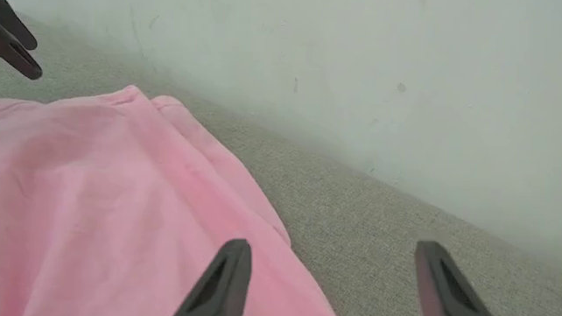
### Estimate the camera's range to point (496, 228). In centimeters, please. Reply in plain English.
The z-distance from the camera to point (496, 228) is 46.5 centimetres.

### What is the distance between point (319, 130) and point (94, 41), measured point to point, in centimeters? Reply in plain English.
The segment joining point (319, 130) and point (94, 41) has a length of 40.1 centimetres.

### Of point (416, 92) and point (215, 218), which one is farther from the camera? Reply in plain English.
In terms of distance to the camera, between point (215, 218) and point (416, 92) the larger belongs to point (416, 92).

